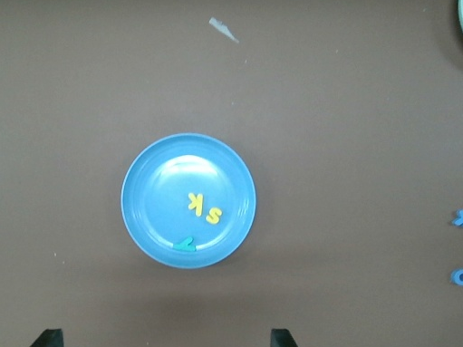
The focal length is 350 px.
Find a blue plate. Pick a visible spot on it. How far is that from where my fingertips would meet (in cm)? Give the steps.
Where the fingertips would meet: pixel (168, 336), depth ≈ 16.4 cm
Blue plate: pixel (188, 193), depth ≈ 52.9 cm
Ahead = object depth - fingertip depth = 52.9 - 16.4 = 36.5 cm
Right of the fingertips ≈ 0.8 cm
Down from the fingertips ≈ -7.8 cm
Distance = √(ahead² + right² + down²) = √(36.5² + 0.8² + (-7.8)²) = 37.3 cm
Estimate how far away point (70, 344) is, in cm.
55.6
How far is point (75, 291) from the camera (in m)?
0.550
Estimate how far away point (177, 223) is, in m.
0.532
